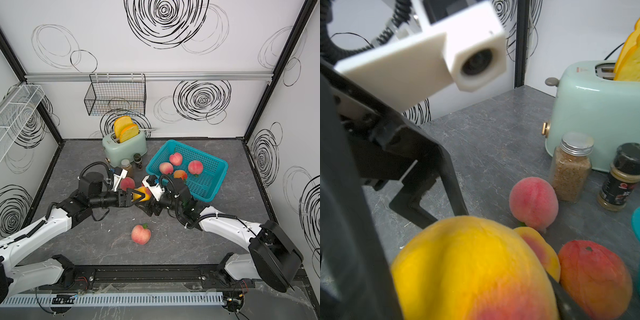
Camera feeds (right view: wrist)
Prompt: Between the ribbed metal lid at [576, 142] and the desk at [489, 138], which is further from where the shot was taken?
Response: The desk

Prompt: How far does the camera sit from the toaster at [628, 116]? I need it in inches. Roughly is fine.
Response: Approximately 11 in

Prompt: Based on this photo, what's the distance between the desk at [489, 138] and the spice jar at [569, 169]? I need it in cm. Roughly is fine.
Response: Approximately 25 cm

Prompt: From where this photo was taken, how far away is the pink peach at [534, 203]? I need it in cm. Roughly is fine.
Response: Approximately 26 cm

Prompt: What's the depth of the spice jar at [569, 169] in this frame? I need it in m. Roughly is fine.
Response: Approximately 0.28 m

